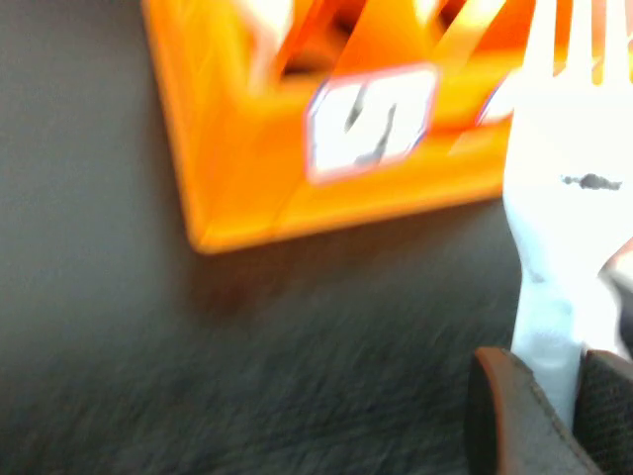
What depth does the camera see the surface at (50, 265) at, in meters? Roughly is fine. The surface at (50, 265) sits about 0.28 meters away.
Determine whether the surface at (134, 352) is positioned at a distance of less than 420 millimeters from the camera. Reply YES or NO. YES
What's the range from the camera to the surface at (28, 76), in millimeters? 300 millimeters.
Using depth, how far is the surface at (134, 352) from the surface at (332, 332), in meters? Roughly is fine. The distance is about 0.10 meters.
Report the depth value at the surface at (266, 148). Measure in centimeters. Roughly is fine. I'd estimate 23 centimeters.
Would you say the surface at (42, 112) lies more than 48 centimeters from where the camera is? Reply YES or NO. NO
